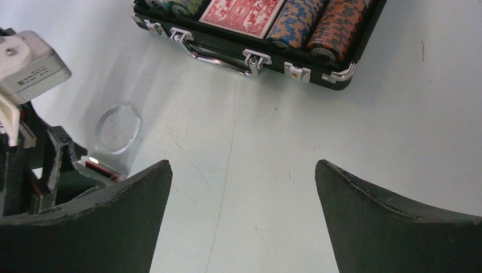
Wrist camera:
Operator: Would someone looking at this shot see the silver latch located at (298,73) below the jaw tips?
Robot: No.
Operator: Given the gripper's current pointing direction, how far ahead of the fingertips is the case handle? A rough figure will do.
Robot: Close to 15 cm.
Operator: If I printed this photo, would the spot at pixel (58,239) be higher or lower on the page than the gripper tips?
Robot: In the photo, the spot at pixel (58,239) appears lower than the gripper tips.
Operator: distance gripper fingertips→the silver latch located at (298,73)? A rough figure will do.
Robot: It measures 13 cm.
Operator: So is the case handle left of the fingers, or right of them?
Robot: I'd say right.
